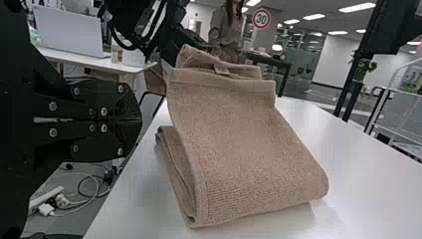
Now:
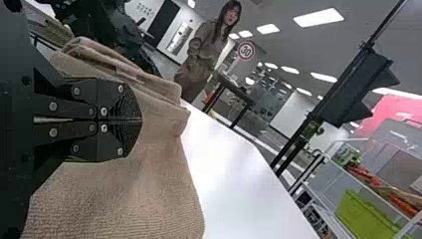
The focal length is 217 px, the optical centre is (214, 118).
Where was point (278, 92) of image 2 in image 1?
[309, 45]
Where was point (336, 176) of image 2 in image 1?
[412, 105]
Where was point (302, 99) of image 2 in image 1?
[338, 41]
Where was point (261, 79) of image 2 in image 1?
[287, 39]
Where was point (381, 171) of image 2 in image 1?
out of view
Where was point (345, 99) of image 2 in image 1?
[393, 20]
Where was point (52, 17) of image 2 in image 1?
[99, 66]
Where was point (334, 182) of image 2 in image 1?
[412, 112]
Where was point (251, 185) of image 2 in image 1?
[332, 139]
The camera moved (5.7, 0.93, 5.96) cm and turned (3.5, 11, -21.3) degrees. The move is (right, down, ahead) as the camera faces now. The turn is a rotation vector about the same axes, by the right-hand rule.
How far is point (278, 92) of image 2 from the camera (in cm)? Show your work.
Match in image 1: (309, 45)
Lens distortion: small
Without the rotation = (309, 45) rotated by (-3.5, -11, 21.3) degrees = (278, 92)
Parallax in x = 278 − 278 = 0 px, too small to triangulate
Depth by eye ≈ 695.2 cm
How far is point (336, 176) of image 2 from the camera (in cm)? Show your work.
Match in image 1: (412, 105)
Lens distortion: small
Without the rotation = (412, 105) rotated by (-3.5, -11, 21.3) degrees = (339, 175)
Parallax in x = 339 − 336 = 3 px, too small to triangulate
Depth by eye ≈ 193.1 cm
